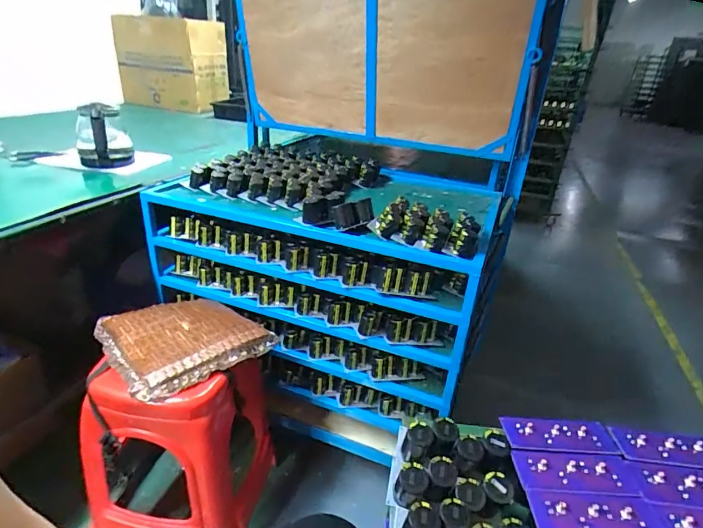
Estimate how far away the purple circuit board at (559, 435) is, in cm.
55.3
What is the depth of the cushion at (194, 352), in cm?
95.3
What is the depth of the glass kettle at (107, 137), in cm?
124.0
